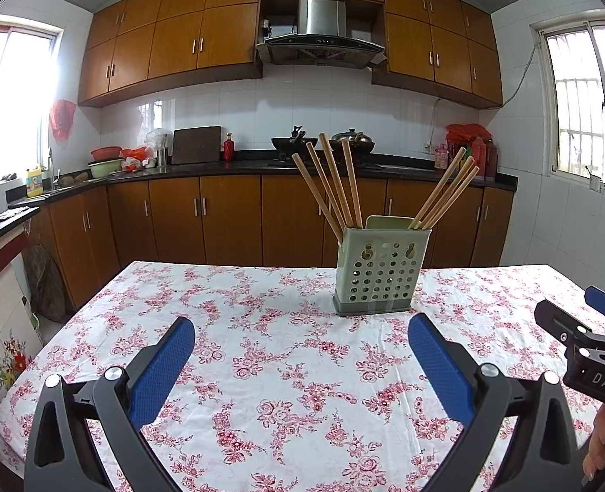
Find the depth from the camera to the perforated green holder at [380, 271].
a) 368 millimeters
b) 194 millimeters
a)
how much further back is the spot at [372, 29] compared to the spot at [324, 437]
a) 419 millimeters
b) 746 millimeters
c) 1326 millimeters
c)
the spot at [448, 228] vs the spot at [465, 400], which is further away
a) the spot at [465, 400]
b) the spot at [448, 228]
b)
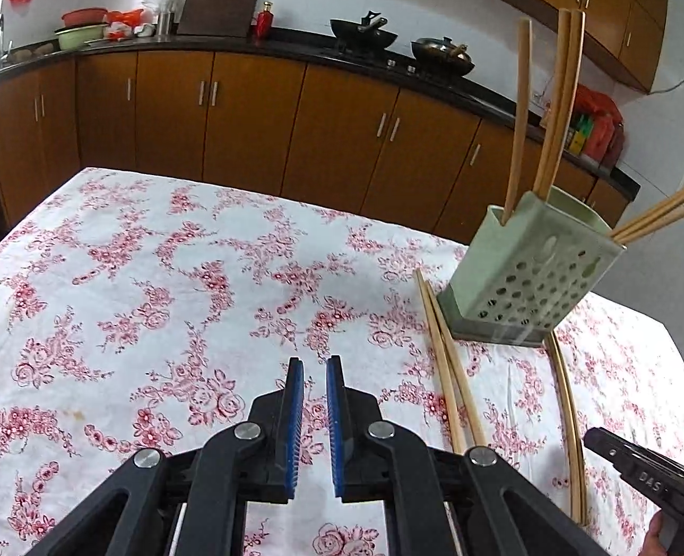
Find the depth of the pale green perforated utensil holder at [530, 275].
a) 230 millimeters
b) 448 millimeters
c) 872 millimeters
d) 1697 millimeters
a)
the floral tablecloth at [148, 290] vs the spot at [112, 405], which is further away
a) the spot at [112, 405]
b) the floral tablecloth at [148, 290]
b)
